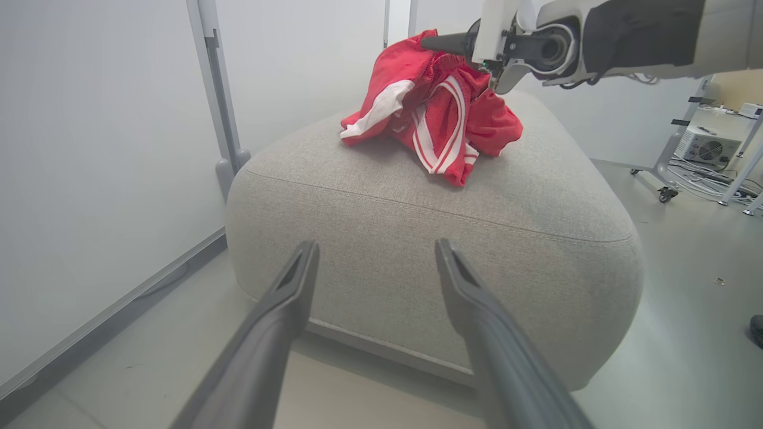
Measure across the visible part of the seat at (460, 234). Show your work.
Physical size ≈ 52.9 cm
Edges: (226, 219), (641, 247)
Apparent size = √((641 - 226)² + (247 - 219)²) = 416 px
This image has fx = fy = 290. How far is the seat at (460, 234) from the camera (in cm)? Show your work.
Depth = focal length · physical size / apparent size = 290 · 52.9 / 416 = 36.9 cm
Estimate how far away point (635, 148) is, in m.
1.275
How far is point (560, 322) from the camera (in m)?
0.315
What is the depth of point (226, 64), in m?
0.633
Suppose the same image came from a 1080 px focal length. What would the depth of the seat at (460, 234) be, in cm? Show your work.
Depth = focal length · physical size / apparent size = 1080 · 52.9 / 416 = 137.3 cm
